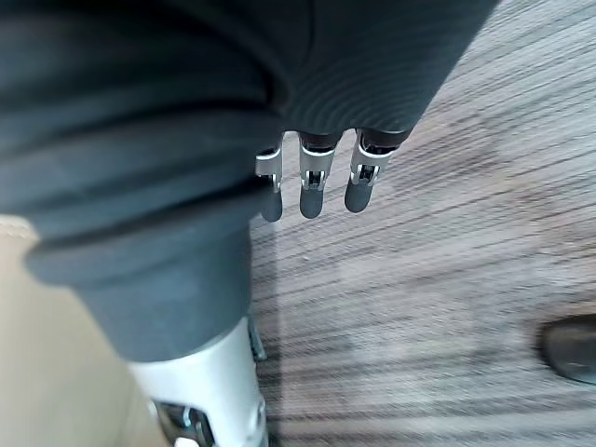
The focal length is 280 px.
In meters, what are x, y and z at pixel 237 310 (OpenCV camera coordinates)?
(-0.013, 0.018, 0.067)

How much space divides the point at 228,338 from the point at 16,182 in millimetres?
48

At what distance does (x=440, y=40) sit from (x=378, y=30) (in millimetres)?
13

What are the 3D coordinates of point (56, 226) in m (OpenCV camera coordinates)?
(-0.040, -0.001, 0.048)

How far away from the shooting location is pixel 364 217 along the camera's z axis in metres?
0.419

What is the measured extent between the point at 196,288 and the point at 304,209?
0.470 ft

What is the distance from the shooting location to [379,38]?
0.053 m

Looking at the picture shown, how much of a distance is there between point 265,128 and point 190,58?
1.8 cm

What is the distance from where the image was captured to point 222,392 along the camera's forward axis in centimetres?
6.6

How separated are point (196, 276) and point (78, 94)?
0.035 metres

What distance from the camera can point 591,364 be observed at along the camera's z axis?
0.255m

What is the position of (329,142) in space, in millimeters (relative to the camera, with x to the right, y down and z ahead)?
(17, -42, 127)

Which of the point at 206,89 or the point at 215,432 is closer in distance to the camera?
the point at 206,89

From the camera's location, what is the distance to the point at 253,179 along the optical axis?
0.208 ft

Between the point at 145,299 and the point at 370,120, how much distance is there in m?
0.069

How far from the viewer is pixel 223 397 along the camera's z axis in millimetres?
67

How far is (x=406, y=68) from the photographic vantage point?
0.060 metres

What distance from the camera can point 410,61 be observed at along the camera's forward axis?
0.192ft

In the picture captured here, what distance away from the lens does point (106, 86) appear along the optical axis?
0.131ft

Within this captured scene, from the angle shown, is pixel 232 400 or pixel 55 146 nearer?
pixel 55 146
